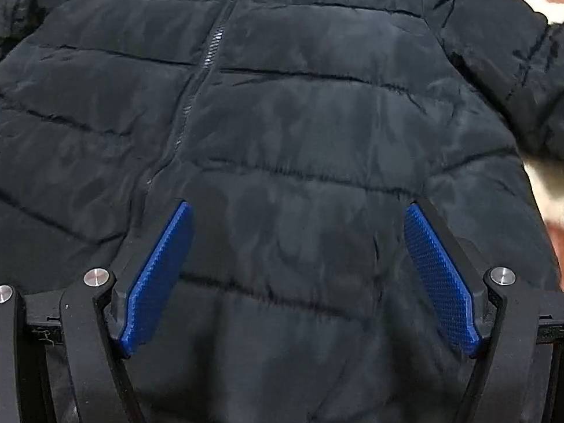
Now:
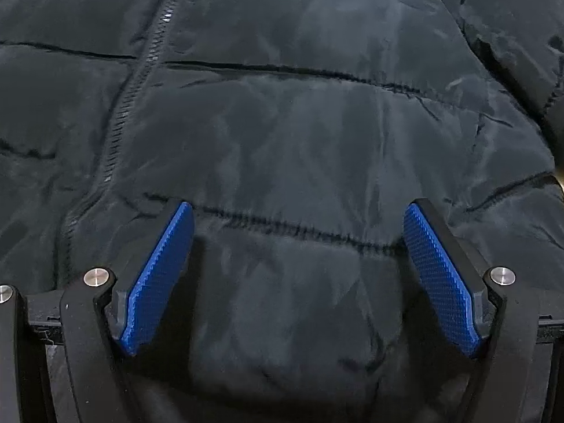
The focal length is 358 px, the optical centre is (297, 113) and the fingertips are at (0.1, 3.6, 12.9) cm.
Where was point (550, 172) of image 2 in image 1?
[512, 147]
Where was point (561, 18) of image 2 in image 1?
[524, 35]
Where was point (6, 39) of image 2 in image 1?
[77, 45]
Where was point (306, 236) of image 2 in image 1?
[327, 181]
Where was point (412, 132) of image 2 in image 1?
[403, 116]
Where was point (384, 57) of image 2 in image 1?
[382, 65]
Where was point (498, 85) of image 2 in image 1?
[469, 85]
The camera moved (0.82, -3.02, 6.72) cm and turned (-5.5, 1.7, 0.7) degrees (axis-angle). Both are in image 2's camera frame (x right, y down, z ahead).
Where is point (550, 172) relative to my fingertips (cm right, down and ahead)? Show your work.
Same point in image 1: (512, 147)
Lens distortion: too large to triangulate
Depth by eye ≈ 15.5 cm
Right of the camera ≈ 13.6 cm
Down from the camera ≈ 3.2 cm
From the fingertips = (right, down, depth) − fingertips = (13.6, 3.2, 15.5) − (0.1, 3.6, 12.9) = (13.5, -0.4, 2.6) cm
Between the fingers? no
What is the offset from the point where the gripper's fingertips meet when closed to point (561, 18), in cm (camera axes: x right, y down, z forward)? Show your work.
Same point in image 1: (524, 35)
Lens distortion: too large to triangulate
Depth by eye ≈ 19.0 cm
Right of the camera ≈ 18.2 cm
Down from the camera ≈ -6.5 cm
From the fingertips = (right, down, depth) − fingertips = (18.2, -6.5, 19.0) − (0.1, 3.6, 12.9) = (18.1, -10.1, 6.1) cm
Between the fingers? no
